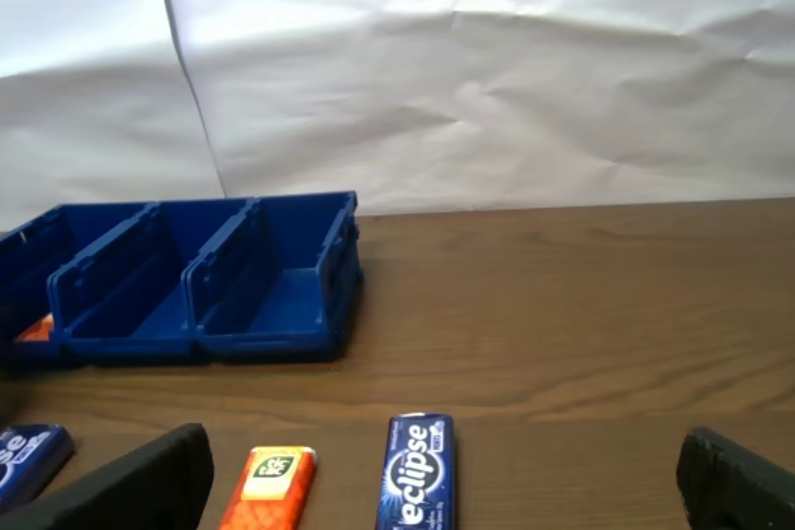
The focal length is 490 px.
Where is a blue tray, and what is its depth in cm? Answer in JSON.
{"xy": [155, 292], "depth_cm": 45.5}
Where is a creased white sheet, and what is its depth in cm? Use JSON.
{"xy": [88, 130], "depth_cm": 56.2}
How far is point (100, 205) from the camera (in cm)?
47.2
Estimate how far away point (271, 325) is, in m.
0.422
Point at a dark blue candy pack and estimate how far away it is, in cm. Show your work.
Pixel: (416, 503)
Endpoints: (383, 476), (453, 478)
Size in pixels = sqrt((453 - 383)^2 + (478 - 476)^2) = 70 px
True size ≈ 3.7 cm
Distance from the camera = focal length * true size / size in pixels = 490 * 3.7 / 70 = 25.9 cm
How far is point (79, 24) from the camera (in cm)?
50.4
